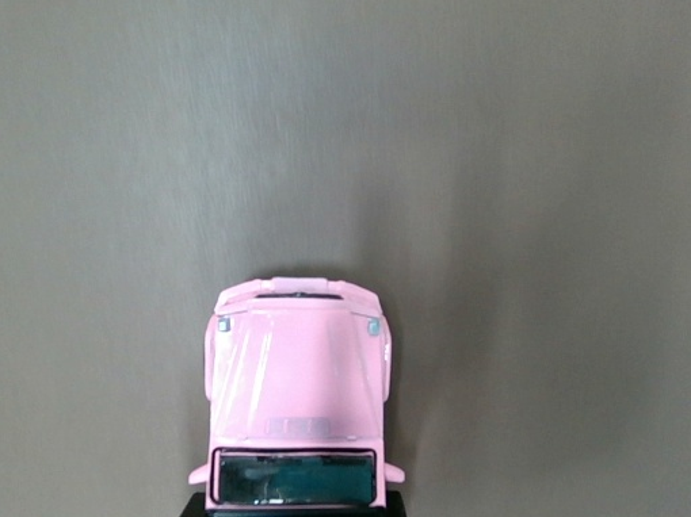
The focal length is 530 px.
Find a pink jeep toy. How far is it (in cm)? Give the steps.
Position in the image: (298, 347)
Endpoints: (292, 277), (296, 505)
Size in the image = √((296 - 292)² + (505 - 277)²) = 228 px
True size ≈ 6.1 cm
Depth = focal length · true size / size in the image = 530 · 6.1 / 228 = 14.2 cm
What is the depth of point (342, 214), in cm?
15.3
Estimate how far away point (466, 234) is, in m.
0.15
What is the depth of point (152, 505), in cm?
17.2
